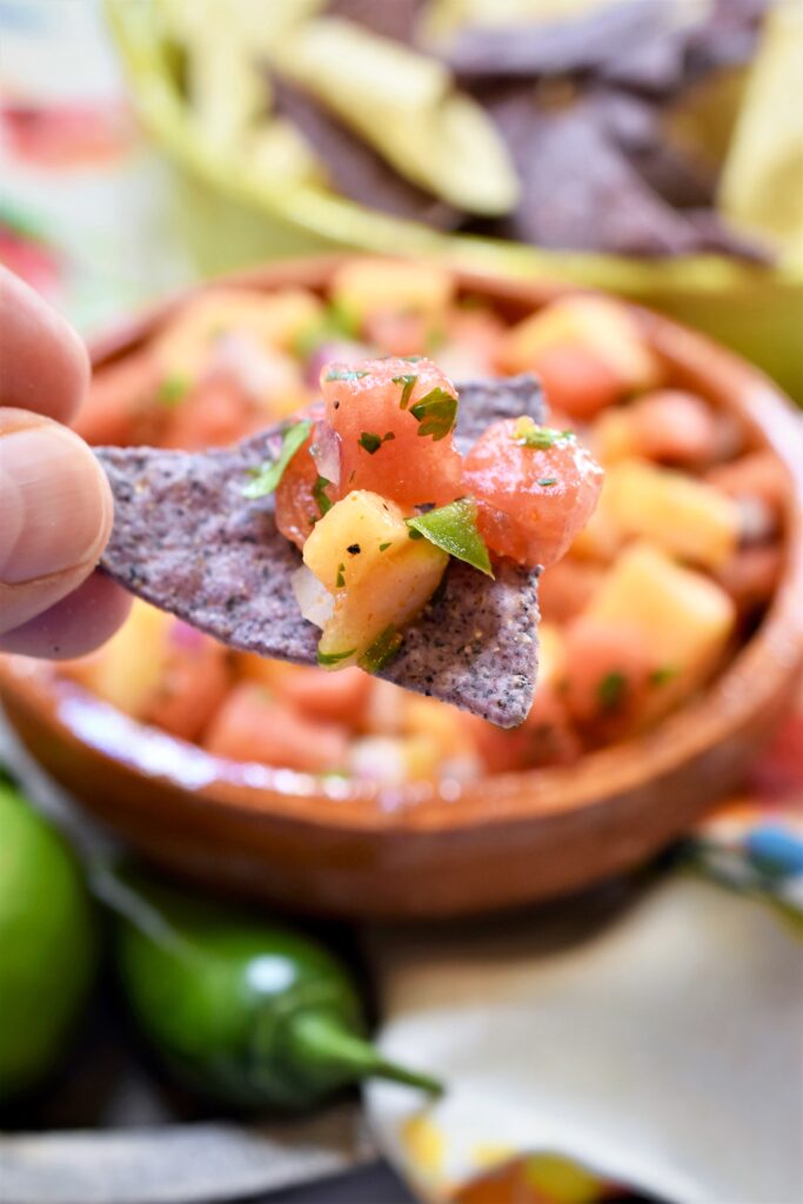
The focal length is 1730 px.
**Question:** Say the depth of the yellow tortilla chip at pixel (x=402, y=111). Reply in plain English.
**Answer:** Looking through the camera, the yellow tortilla chip at pixel (x=402, y=111) is about 39.1 centimeters away.

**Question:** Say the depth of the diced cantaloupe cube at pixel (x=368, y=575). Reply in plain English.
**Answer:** Looking through the camera, the diced cantaloupe cube at pixel (x=368, y=575) is about 18.2 centimeters away.

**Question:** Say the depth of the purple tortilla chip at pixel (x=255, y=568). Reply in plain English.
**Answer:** Looking through the camera, the purple tortilla chip at pixel (x=255, y=568) is about 19.6 centimeters away.

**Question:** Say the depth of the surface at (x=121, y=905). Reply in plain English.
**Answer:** Looking through the camera, the surface at (x=121, y=905) is about 28.9 centimeters away.

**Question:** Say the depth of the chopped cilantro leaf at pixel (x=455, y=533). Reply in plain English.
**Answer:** Looking through the camera, the chopped cilantro leaf at pixel (x=455, y=533) is about 18.4 centimeters away.

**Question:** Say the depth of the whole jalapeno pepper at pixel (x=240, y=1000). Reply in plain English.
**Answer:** Looking through the camera, the whole jalapeno pepper at pixel (x=240, y=1000) is about 27.0 centimeters away.

